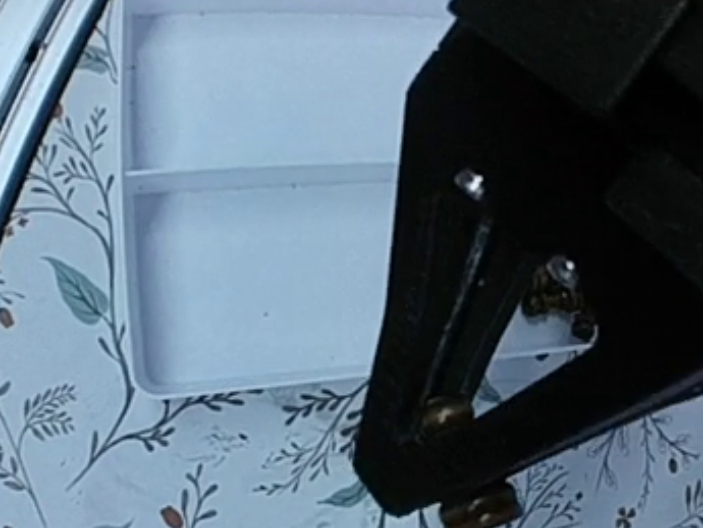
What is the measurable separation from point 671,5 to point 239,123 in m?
0.24

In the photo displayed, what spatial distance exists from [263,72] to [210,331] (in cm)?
11.1

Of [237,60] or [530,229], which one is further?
[237,60]

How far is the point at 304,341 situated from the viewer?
28.0 centimetres

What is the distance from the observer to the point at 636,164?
0.07 metres

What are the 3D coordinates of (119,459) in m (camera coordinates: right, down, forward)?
(-0.093, 0.076, 0.258)

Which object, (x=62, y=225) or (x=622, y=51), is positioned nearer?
(x=622, y=51)

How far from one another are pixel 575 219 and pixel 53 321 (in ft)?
0.74

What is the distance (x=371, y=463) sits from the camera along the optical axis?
129mm

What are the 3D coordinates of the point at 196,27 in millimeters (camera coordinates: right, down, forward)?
(-68, -102, 285)

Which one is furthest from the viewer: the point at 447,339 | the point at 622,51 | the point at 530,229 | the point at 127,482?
the point at 127,482

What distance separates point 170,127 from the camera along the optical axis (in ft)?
0.91

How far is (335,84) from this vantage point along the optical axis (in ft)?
0.97

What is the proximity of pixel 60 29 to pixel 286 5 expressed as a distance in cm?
9.9

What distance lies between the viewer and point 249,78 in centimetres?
28.8

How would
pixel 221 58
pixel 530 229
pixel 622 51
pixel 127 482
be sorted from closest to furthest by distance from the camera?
pixel 622 51, pixel 530 229, pixel 127 482, pixel 221 58

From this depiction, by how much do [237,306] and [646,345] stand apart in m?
0.21

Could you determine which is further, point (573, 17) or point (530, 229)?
point (530, 229)

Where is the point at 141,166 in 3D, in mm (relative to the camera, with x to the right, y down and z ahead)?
(-85, -40, 272)

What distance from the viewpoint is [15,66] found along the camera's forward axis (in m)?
0.27

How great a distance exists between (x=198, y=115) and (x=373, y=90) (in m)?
0.08

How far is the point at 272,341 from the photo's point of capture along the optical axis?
277mm

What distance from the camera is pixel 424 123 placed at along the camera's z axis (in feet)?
0.36
